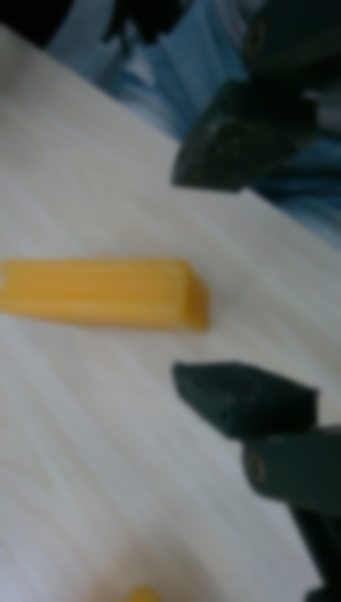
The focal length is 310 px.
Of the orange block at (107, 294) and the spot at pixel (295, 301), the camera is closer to the orange block at (107, 294).
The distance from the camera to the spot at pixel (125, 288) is 5.5 inches.
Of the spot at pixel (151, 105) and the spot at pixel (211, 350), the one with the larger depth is the spot at pixel (151, 105).
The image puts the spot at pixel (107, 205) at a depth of 9.6 inches.
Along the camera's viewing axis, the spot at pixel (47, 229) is 10.1 inches out.
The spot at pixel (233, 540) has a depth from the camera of 6.7 inches.
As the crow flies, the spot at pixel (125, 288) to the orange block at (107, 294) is 0.4 inches.
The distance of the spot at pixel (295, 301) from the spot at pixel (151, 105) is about 9.6 inches.
